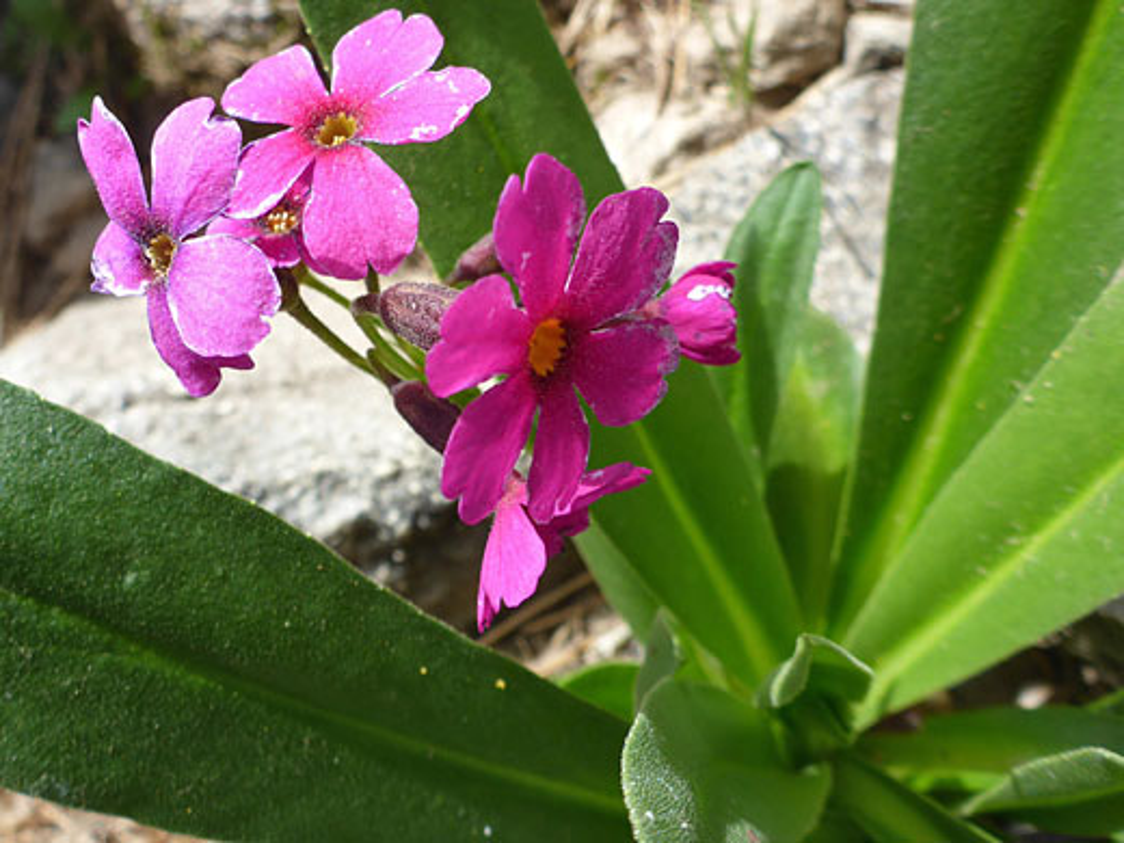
Looking at this picture, how long is the flower petal located at x=539, y=232? 1.0 centimetres
What would a ruler say the pink flower located at x=552, y=338 is, lengthwise? 2.3 centimetres
need width of the flower petal located at x=539, y=232 0.5 centimetres
